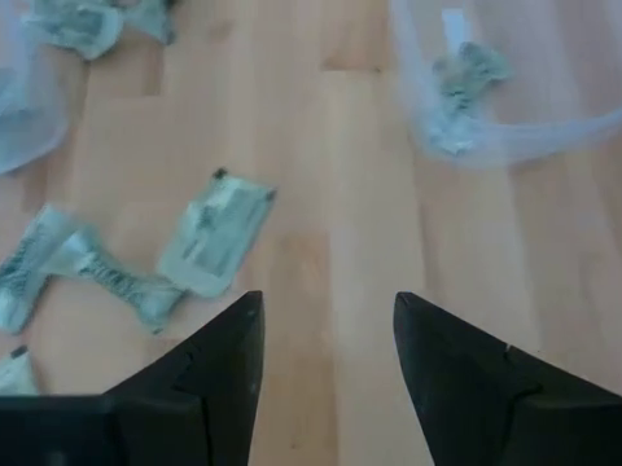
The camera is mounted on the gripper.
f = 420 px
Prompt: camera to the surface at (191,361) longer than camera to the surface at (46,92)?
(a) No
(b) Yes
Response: (a) No

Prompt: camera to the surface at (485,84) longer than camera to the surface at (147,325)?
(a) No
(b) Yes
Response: (b) Yes

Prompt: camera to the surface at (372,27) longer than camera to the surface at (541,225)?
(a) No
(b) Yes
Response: (b) Yes

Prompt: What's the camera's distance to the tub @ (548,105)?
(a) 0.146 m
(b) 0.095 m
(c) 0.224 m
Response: (c) 0.224 m

